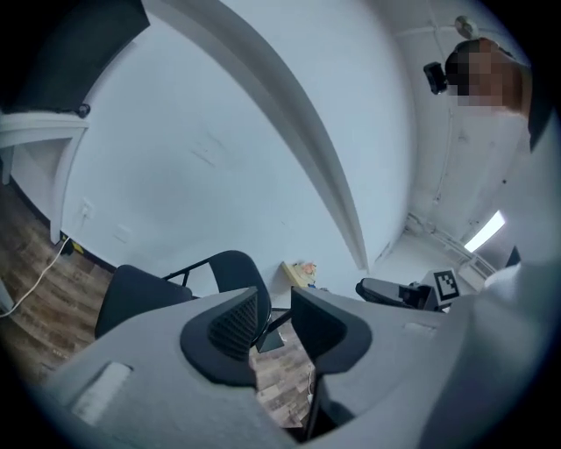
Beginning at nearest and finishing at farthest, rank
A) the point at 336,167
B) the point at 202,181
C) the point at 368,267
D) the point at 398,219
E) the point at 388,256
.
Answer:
1. the point at 202,181
2. the point at 336,167
3. the point at 398,219
4. the point at 368,267
5. the point at 388,256

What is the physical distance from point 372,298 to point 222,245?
0.829m

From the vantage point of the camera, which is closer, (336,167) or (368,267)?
(336,167)

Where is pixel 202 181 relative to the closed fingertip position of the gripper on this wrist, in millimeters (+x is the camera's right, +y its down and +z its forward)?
(-386, -262, 488)

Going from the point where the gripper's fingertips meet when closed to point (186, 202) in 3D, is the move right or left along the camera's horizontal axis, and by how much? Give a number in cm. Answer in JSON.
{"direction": "left", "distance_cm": 48.4}

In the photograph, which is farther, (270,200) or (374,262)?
(374,262)

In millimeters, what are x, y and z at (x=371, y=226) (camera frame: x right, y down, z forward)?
(1127, 51, 1408)

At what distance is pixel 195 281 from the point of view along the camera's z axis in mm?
845

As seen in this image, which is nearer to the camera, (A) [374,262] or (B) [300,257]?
(B) [300,257]

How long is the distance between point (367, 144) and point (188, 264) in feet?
4.884

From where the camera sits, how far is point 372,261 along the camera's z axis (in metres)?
2.342

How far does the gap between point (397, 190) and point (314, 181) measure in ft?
4.741

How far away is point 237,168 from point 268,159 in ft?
0.591

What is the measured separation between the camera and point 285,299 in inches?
62.53

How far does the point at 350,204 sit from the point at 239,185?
0.919m

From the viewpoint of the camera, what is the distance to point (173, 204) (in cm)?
57.6

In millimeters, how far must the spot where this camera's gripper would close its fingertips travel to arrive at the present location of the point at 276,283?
1340

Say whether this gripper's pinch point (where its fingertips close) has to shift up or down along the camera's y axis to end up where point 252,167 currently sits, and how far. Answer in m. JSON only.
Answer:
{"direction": "up", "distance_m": 0.351}

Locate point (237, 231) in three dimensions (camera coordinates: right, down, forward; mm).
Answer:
(-262, 55, 821)

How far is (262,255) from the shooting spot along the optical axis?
3.359 feet

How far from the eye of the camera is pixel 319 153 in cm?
79.4

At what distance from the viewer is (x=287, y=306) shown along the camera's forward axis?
1.758 m

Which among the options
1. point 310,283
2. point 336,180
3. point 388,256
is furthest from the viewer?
point 388,256

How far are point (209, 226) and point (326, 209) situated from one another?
92.8cm

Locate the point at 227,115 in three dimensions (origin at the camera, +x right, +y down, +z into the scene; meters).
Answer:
(-0.239, -0.506, 0.500)

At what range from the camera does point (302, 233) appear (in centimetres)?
112.0

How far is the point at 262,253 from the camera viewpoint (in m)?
1.010
